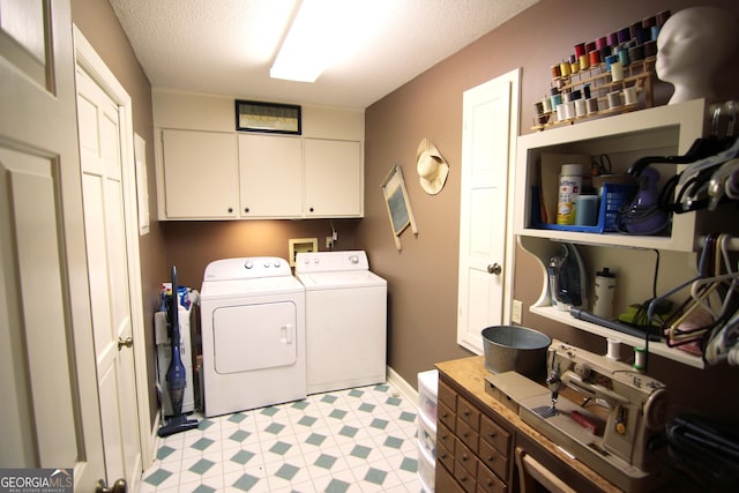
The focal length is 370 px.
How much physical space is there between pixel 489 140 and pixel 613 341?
1204 mm

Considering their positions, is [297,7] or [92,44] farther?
[297,7]

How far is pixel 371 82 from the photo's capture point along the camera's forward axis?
2818mm

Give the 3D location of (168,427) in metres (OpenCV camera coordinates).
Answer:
(-1.38, 1.24, 2.54)

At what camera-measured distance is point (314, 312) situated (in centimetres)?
299

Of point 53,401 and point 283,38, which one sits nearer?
point 53,401

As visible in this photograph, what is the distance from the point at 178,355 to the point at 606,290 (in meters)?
2.61

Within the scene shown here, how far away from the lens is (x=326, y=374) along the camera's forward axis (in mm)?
3094

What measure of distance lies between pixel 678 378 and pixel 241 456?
2297mm

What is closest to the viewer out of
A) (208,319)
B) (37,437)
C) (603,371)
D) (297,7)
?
(37,437)

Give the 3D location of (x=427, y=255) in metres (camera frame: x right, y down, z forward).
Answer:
(0.42, 0.07, 2.68)

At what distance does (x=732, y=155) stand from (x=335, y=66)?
2185 millimetres

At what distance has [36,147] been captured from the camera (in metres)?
0.68

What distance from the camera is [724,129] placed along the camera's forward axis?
101 centimetres

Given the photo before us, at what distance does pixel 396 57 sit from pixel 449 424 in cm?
211

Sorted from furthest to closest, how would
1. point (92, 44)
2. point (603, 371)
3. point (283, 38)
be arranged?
point (283, 38)
point (92, 44)
point (603, 371)

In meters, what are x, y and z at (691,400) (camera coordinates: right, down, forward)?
(1.02, 0.49, 1.18)

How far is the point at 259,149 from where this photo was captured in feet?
10.9

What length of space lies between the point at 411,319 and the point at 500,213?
1282 mm

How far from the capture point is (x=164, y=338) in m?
2.59

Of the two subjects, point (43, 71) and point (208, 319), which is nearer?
point (43, 71)

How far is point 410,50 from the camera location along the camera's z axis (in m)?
2.23

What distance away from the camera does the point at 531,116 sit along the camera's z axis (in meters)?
1.76
